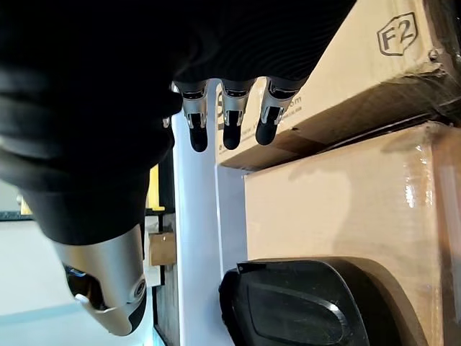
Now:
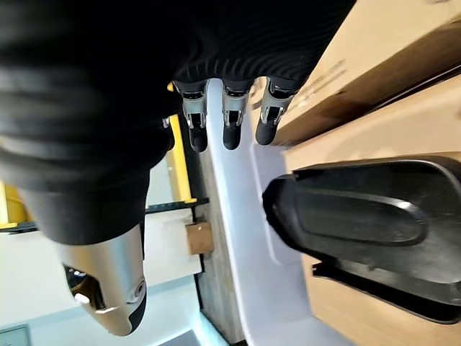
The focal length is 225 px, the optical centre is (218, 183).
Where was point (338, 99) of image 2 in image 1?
[292, 134]
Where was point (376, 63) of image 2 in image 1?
[327, 106]
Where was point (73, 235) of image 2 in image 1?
on the gripper
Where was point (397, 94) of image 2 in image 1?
[348, 138]
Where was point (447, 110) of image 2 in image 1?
[390, 162]
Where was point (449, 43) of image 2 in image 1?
[398, 97]
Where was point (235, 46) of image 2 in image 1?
on the gripper
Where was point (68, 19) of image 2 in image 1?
on the gripper
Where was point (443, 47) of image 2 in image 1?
[391, 100]
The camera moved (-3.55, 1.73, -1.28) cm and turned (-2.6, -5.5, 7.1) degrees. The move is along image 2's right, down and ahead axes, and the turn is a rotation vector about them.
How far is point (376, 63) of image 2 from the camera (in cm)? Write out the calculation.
In image 1: (327, 106)
Lens distortion: small
With the camera's turn undone = (327, 106) rotated by (2.6, 5.5, -7.1) degrees = (345, 75)
Disparity in x = 345 - 376 = -31 px
Pixels from centre = 345 - 218 = 127 px
Depth = (focal length * move right - pixels from centre * move ahead) / disparity = (225 * (-3.55) - 127 * (-1.28)) / (-31) = (-798.75 - (-162.56)) / (-31) = -636.19 / (-31) = 20.5 cm
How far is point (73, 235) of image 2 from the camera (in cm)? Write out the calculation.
In image 1: it moves with the camera, so can't triangulate
Estimated depth ~ 6.1 cm
